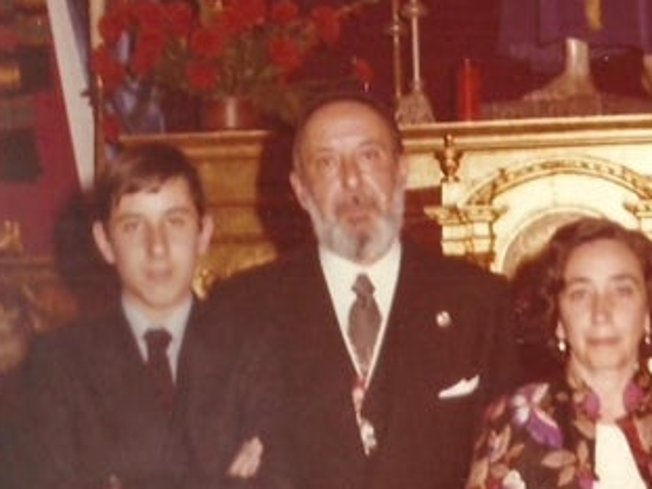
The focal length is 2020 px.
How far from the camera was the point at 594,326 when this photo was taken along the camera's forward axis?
340cm

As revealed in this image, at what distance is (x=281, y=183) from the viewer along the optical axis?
5387 mm

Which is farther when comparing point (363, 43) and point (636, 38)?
point (363, 43)

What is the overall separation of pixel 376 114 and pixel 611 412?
72 cm

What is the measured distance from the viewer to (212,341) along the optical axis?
11.4 feet

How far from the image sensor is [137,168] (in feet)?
11.4

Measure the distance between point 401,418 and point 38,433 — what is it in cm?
67

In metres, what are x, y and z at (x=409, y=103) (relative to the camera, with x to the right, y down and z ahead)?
(0.23, -0.38, 5.48)

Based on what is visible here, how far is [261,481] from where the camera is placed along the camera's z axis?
10.9 feet

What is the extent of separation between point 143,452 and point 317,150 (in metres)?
0.70

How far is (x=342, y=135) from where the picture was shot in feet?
12.2

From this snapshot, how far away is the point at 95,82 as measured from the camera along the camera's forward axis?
231 inches

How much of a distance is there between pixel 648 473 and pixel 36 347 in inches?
42.0

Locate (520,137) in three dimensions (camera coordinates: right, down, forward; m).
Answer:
(0.50, -0.27, 5.17)

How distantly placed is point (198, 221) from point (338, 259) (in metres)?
0.37

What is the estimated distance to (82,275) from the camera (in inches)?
224

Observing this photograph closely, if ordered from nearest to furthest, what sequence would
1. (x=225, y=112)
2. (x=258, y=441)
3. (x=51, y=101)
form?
(x=258, y=441) < (x=225, y=112) < (x=51, y=101)

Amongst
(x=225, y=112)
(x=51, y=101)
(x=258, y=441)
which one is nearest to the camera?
(x=258, y=441)

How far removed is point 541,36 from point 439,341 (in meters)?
2.47

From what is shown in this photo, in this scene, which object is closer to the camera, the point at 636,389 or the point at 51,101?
the point at 636,389

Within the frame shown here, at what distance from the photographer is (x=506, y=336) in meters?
3.79

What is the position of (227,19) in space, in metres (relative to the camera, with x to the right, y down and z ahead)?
(-0.27, -0.61, 5.51)
